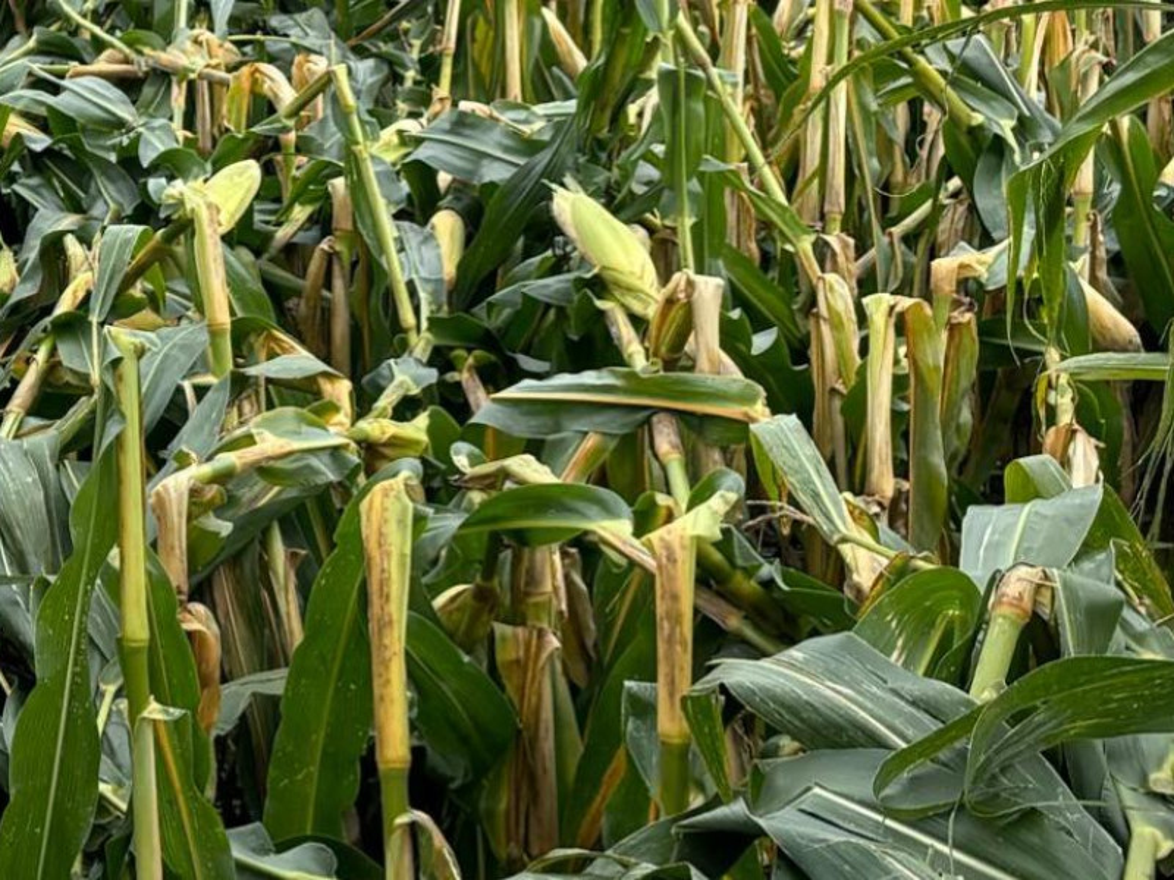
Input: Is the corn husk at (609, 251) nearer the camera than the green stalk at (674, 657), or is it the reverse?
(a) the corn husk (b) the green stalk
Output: b
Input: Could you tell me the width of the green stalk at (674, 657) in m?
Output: 0.03 meters.
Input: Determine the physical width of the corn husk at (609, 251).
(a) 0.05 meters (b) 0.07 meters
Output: b
